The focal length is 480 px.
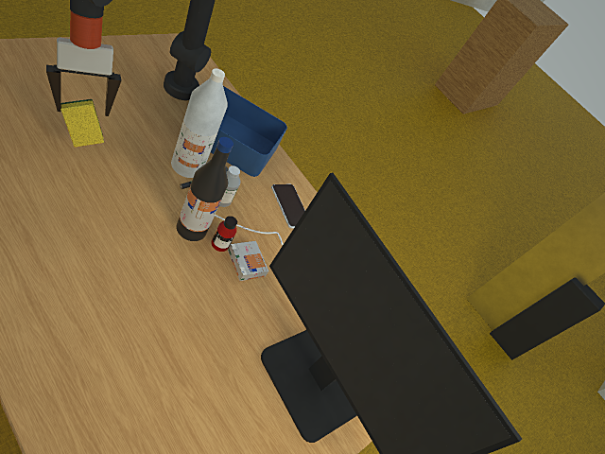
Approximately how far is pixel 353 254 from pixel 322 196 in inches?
4.90

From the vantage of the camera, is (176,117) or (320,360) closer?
(320,360)

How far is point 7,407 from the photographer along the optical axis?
32.27 inches

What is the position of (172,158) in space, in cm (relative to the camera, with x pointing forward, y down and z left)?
(128.8, -18.3, 34.6)

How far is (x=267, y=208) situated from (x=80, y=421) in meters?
0.695

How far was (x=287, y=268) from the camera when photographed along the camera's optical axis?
1045mm

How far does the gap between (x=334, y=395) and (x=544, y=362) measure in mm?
1693

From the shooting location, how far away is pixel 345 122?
2.885m

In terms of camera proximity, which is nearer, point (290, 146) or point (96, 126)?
point (96, 126)

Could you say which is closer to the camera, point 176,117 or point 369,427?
point 369,427

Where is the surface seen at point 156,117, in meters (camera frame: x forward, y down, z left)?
(1.380, -0.312, 0.417)

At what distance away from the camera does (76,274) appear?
1007mm

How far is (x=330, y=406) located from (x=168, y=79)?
1028 mm

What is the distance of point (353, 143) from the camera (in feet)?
9.145

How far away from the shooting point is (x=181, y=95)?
4.754 ft

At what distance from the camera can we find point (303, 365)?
1083 mm

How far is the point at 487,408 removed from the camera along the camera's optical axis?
71.8 cm
